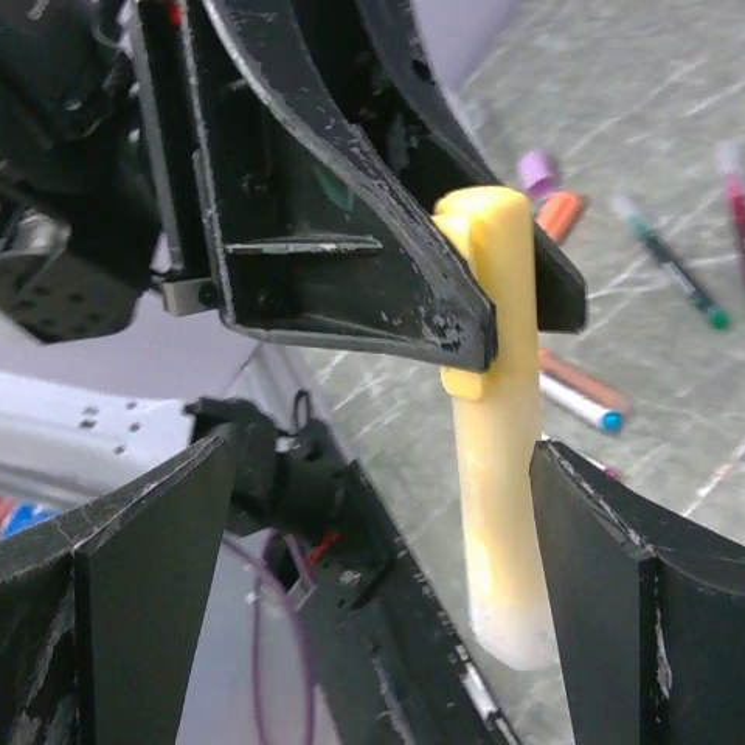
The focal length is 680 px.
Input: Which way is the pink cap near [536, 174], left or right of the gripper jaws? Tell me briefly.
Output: Right, no doubt.
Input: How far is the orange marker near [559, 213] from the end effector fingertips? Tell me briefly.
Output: Close to 399 mm.
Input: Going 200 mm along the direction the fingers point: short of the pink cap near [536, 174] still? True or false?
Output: true
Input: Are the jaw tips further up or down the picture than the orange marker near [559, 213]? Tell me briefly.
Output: In the picture, the jaw tips appear further down.
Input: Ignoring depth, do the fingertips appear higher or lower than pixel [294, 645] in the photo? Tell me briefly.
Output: The fingertips are higher in the photo.
